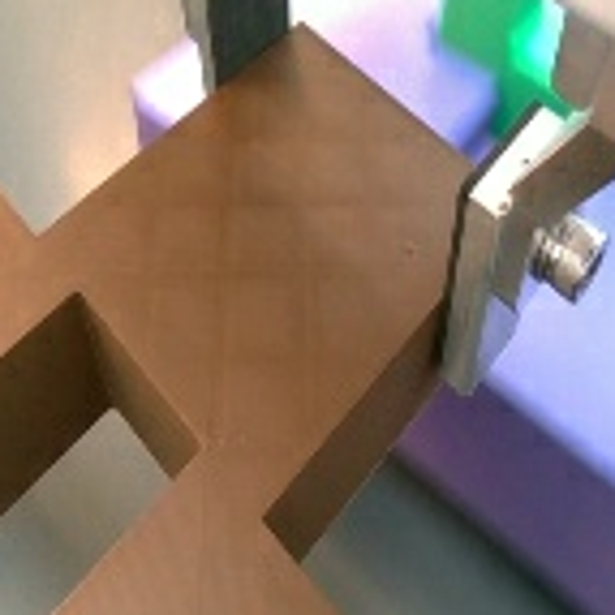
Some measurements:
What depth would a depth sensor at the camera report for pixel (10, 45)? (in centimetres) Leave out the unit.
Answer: 34.9
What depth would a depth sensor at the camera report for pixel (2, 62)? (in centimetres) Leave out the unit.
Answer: 34.1
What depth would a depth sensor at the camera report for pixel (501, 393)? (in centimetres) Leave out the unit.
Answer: 18.7
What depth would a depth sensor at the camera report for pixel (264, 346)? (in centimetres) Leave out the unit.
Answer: 12.4
